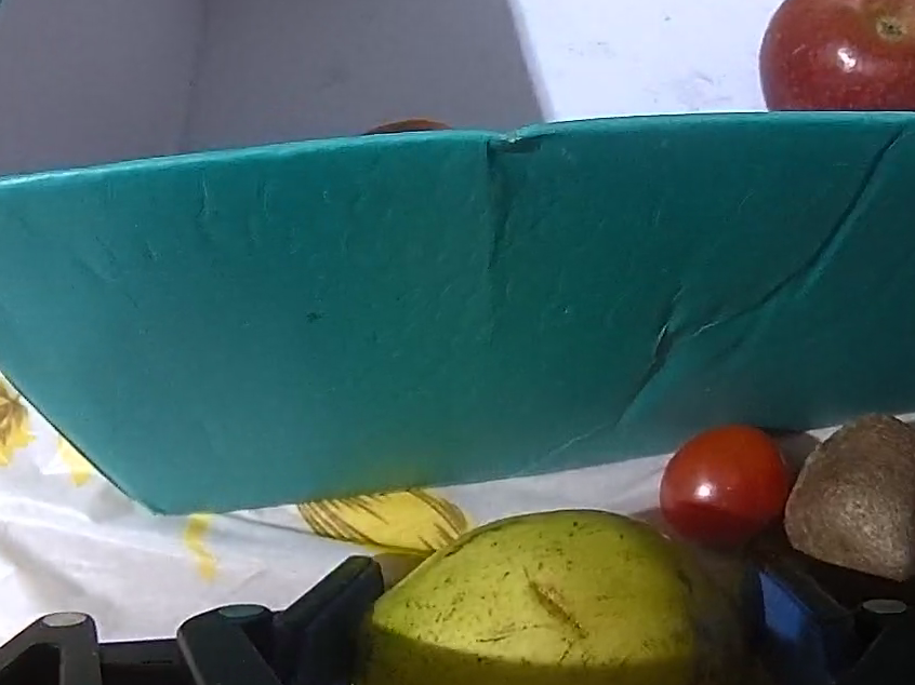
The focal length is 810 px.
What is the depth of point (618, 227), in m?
0.098
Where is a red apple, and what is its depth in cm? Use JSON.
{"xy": [869, 39], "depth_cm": 19.6}
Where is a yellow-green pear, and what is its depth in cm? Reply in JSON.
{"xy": [556, 640], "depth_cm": 10.4}
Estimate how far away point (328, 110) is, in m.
0.223
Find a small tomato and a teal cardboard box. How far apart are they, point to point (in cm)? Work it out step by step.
Small tomato: pixel (724, 485), depth ≈ 16.1 cm
Teal cardboard box: pixel (394, 310), depth ≈ 10.6 cm
Difference across the image ≈ 6.4 cm
Depth difference = 16.1 - 10.6 = 5.5 cm
Distance = √(difference across the image² + depth difference²) = √(6.4² + 5.5²) = 8.4 cm
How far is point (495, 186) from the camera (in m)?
0.087
